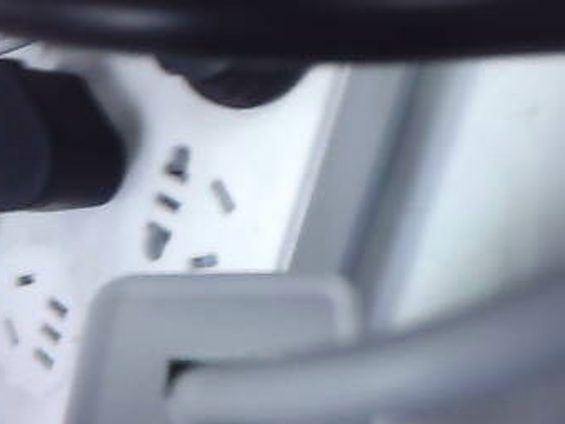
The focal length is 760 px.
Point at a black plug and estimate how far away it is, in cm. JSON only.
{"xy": [34, 136], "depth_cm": 15.5}
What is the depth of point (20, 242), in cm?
18.7
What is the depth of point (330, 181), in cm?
13.9
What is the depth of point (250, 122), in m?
0.142
